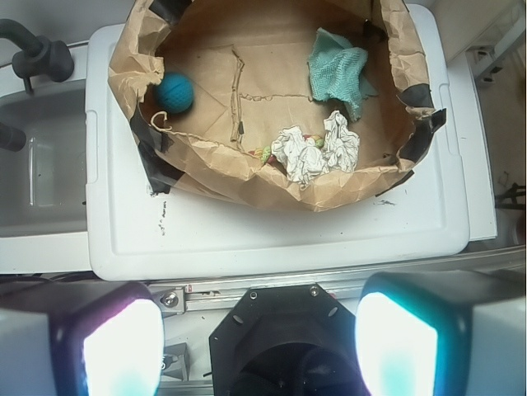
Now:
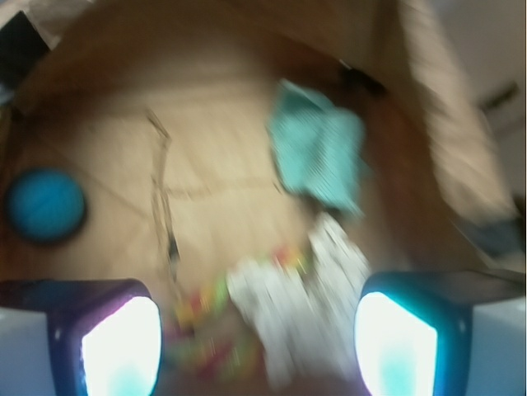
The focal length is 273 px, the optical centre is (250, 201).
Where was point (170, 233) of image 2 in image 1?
[239, 118]
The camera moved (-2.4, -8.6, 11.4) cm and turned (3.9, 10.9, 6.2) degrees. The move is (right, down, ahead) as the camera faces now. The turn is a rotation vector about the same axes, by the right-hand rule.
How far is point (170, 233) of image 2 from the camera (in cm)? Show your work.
Match in image 1: (239, 118)
Lens distortion: small
Without the rotation = (239, 118) rotated by (-3.9, -10.9, -6.2) degrees = (179, 140)
Parallax in y = 140 - 233 = -93 px
Pixels from centre = 140 - 201 = -61 px
Depth = (focal length * move down - pixels from centre * move ahead) / parallax = (273 * (-8.6) - (-61) * 11.4) / (-93) = (-2347.8 - (-695.4)) / (-93) = -1652.4 / (-93) = 17.8 cm
